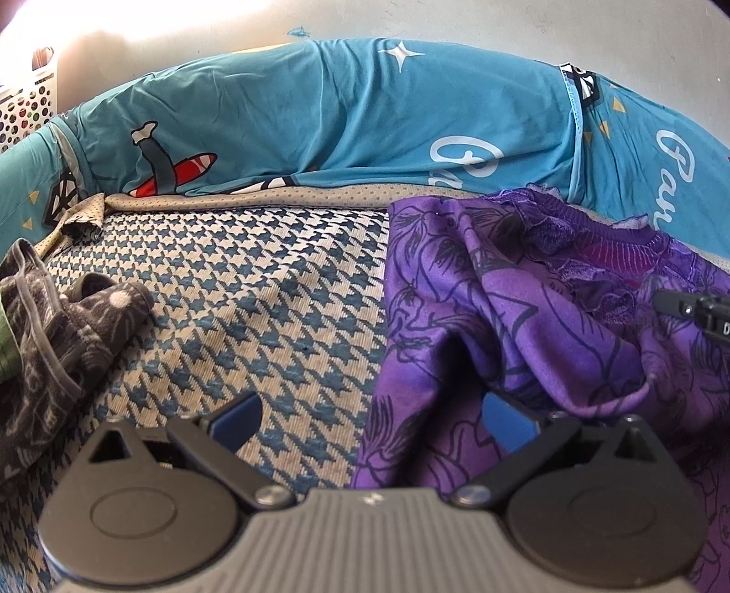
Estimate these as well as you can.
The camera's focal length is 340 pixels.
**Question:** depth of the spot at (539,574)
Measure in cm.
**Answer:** 3.7 centimetres.

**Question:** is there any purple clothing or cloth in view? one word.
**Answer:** yes

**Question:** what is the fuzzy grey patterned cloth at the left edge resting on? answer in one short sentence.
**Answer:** it's resting on the houndstooth fabric.

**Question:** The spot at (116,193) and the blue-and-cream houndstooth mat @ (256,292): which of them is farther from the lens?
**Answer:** The spot at (116,193).

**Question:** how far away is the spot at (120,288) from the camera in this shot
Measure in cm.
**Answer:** 20.2 centimetres.

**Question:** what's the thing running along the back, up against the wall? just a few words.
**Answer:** teal printed fabric

